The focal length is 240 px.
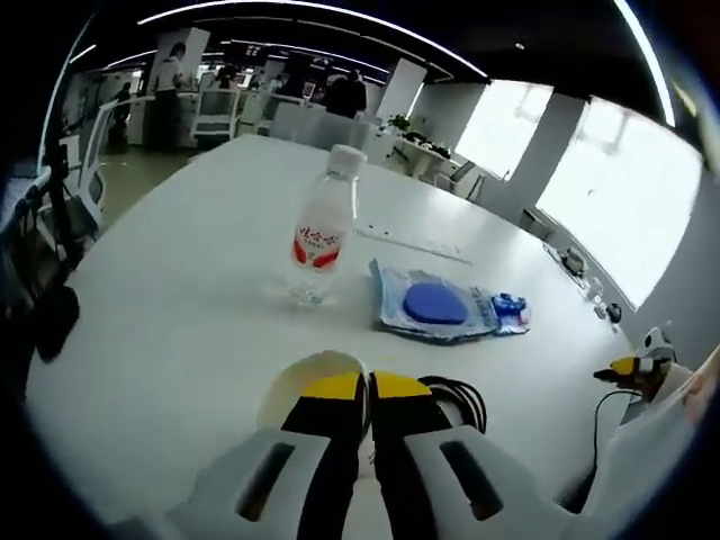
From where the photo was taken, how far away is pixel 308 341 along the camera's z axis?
23.5cm

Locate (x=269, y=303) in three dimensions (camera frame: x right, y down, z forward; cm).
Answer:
(-11.1, 4.0, 25.2)

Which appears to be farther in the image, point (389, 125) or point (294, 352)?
point (389, 125)

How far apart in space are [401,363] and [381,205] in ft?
1.426

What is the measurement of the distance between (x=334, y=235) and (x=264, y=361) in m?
0.136

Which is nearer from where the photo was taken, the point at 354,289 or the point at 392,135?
the point at 354,289

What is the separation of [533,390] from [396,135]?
354.5 cm

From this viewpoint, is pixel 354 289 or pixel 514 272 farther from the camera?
pixel 514 272

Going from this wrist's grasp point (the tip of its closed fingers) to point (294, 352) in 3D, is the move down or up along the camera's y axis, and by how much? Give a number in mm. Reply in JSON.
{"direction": "down", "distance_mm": 34}

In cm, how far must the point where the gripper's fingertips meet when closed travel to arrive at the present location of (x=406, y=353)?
15.9

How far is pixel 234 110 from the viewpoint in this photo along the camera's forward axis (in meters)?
1.693

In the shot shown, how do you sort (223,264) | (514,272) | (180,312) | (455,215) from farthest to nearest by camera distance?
(455,215)
(514,272)
(223,264)
(180,312)

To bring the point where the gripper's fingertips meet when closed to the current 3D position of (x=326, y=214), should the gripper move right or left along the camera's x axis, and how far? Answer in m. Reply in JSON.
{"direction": "left", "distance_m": 0.032}

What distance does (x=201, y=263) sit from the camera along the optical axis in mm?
250

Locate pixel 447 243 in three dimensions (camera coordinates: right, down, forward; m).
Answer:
(0.196, -0.059, 0.556)

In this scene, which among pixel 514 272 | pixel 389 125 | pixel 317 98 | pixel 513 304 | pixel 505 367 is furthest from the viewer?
pixel 389 125

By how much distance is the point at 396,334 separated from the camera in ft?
0.931

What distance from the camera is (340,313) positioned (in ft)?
0.919

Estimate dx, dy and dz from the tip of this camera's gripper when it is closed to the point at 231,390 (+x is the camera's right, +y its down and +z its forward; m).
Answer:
(-0.116, 0.057, 0.038)

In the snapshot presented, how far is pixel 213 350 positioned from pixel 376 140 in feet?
10.302

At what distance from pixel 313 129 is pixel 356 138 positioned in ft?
0.648

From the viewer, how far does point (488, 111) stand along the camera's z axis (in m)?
3.151

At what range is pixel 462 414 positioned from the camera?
212mm

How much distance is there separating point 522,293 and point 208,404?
66.4 cm

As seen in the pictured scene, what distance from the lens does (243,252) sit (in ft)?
0.968

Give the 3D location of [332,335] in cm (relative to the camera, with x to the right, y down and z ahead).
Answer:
(-3.8, 7.4, 25.1)

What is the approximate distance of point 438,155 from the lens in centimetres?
304.0
